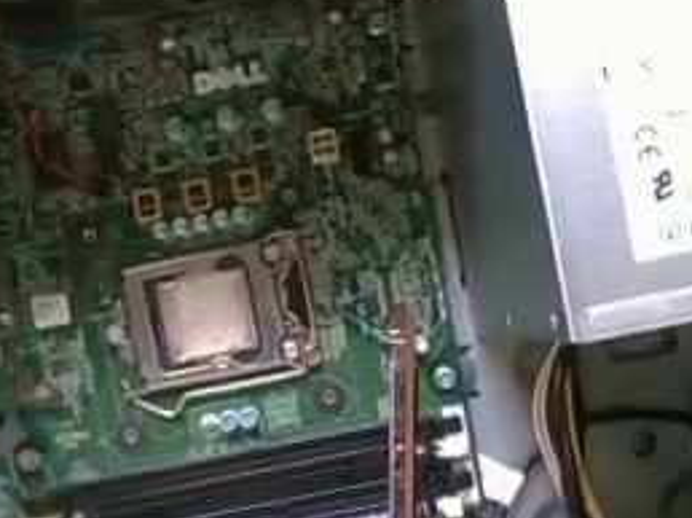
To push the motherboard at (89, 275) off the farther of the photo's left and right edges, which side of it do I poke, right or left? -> Left
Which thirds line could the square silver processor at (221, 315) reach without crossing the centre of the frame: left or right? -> Left
